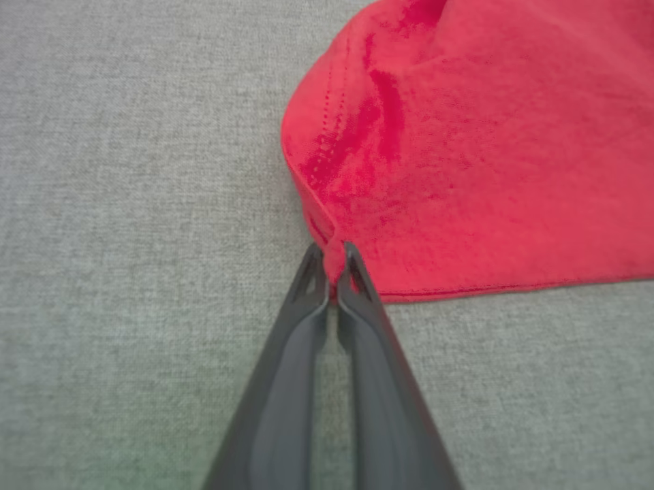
The camera is separated from point x=32, y=318 by 3.3 inches.
Point x=381, y=196 is at a depth of 4.2 inches.
Point x=32, y=325 is at a depth of 3.3 inches.
Relative to the camera, point x=39, y=111 sits at a depth of 4.4 inches.
Between point x=111, y=150 and point x=118, y=400, the distance is 3.1 inches.
